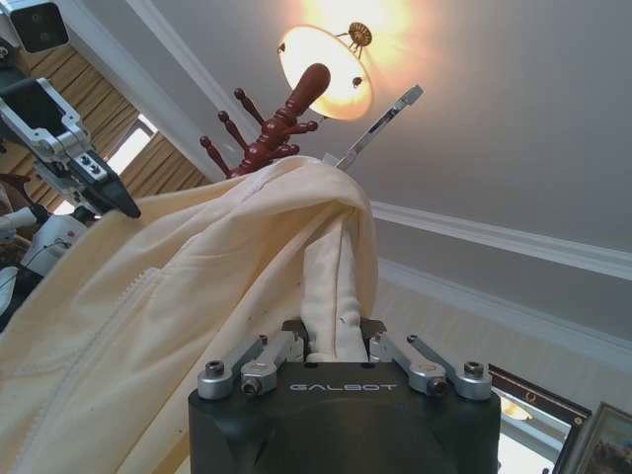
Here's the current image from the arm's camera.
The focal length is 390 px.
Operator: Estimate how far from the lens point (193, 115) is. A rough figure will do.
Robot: About 428 centimetres.
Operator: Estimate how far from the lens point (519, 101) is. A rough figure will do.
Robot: About 186 centimetres.
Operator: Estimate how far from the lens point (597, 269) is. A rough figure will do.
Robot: About 239 centimetres.
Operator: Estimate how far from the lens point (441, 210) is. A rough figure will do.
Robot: About 315 centimetres.
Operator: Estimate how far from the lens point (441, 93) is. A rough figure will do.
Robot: About 211 centimetres.
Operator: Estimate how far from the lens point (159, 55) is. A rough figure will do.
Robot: About 351 centimetres.
